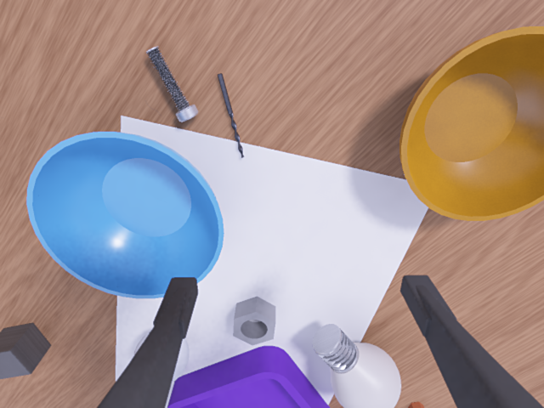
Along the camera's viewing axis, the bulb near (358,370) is 25.2 centimetres out.
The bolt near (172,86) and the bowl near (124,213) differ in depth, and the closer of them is the bolt.
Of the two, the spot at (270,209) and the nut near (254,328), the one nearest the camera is the spot at (270,209).
